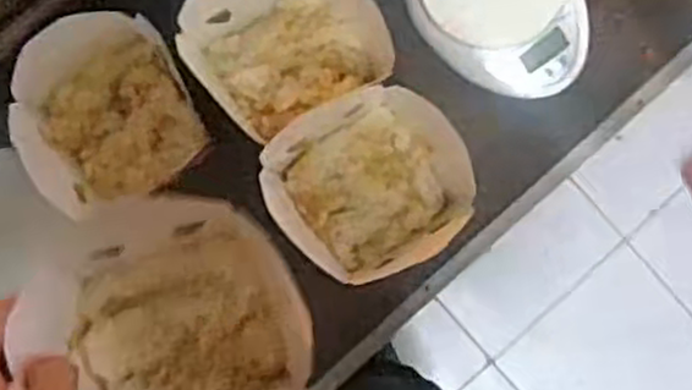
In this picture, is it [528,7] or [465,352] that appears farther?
[465,352]

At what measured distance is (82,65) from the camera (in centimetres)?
64.4

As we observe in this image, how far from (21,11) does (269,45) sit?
0.17 m

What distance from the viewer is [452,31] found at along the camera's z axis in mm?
667

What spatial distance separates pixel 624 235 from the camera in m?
1.42

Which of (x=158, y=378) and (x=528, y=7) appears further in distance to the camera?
(x=528, y=7)

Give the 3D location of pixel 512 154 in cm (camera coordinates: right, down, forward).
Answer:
(14.8, -3.6, 79.1)

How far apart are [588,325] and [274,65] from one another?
0.96 metres

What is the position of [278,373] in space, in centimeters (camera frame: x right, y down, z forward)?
(-3.8, 9.9, 50.3)

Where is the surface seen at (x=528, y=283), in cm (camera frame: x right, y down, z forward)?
(29.9, 14.4, 146.2)

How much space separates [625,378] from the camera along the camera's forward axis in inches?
56.83

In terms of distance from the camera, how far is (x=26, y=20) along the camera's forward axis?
23.67 inches

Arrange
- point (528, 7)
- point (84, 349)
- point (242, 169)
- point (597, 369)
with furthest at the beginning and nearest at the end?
point (597, 369) → point (528, 7) → point (242, 169) → point (84, 349)

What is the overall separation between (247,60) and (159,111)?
0.08m

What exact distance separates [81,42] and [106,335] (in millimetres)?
233

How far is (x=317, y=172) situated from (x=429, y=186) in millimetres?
83

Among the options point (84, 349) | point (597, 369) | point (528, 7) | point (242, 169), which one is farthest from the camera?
point (597, 369)

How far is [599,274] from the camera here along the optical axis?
1441 millimetres

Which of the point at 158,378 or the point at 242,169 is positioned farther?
the point at 242,169

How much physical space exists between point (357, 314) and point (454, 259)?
0.09m

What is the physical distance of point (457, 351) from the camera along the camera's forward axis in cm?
147.5

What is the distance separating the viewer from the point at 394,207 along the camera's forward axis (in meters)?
0.66

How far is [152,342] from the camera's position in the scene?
0.51m
